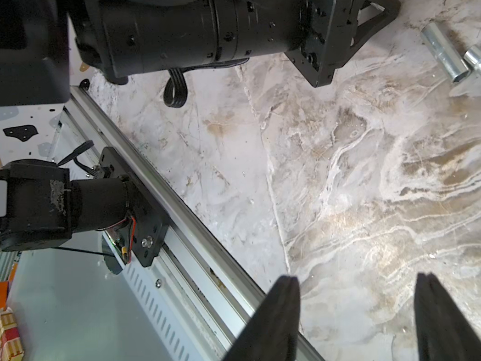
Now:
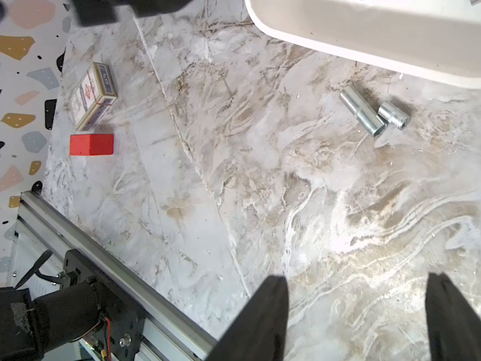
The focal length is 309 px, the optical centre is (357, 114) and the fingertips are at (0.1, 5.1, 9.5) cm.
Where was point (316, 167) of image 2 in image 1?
[376, 107]
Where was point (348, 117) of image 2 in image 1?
[425, 58]
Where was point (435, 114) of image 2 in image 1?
out of view
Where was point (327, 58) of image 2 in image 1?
out of view
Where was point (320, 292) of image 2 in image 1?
[356, 236]
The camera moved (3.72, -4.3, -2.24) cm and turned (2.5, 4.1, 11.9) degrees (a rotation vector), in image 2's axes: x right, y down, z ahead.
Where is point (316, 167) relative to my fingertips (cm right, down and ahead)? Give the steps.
In image 1: (376, 107)
Lens distortion: small, but non-square pixels can throw off triangulation
Estimated depth ≈ 29.9 cm
Right of the camera ≈ -4.0 cm
Down from the camera ≈ 4.8 cm
From the fingertips = (right, down, depth) − fingertips = (-4.0, 4.8, 29.9) − (0.1, 5.1, 9.5) = (-4.1, -0.3, 20.4) cm
If I closed now, would that point be between the fingertips? no
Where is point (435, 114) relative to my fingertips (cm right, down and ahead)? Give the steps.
In image 1: out of view, so can't triangulate
Estimated depth ≈ 25.2 cm
Right of the camera = (x − centre x) × depth ÷ focal length = (435 − 357) × 25.2 ÷ 309 = 6.4 cm
Down from the camera = (y − centre y) × depth ÷ focal length = (114 − 114) × 25.2 ÷ 309 = 0.0 cm
From the fingertips = (right, down, depth) − fingertips = (6.4, 0.0, 25.2) − (0.1, 5.1, 9.5) = (6.3, -5.1, 15.7) cm
If I closed now, would that point be between the fingertips? no
